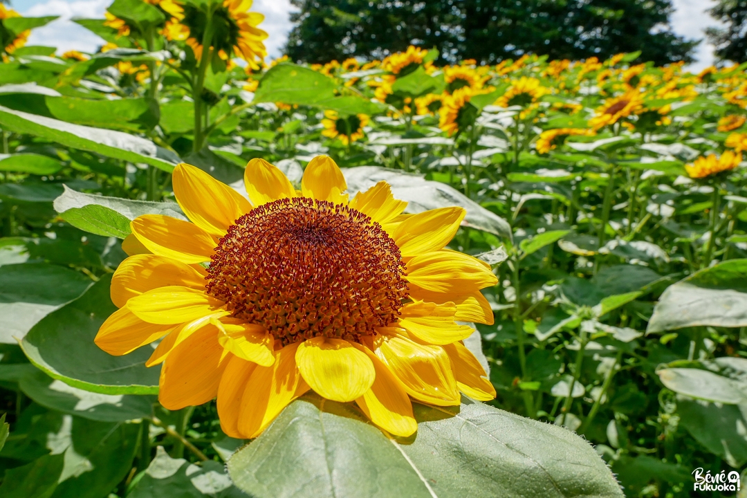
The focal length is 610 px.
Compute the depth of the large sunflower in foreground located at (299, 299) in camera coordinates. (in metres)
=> 0.265
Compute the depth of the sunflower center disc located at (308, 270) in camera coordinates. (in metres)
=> 0.274
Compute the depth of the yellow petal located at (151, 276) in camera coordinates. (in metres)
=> 0.267
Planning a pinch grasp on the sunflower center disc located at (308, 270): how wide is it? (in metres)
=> 0.088
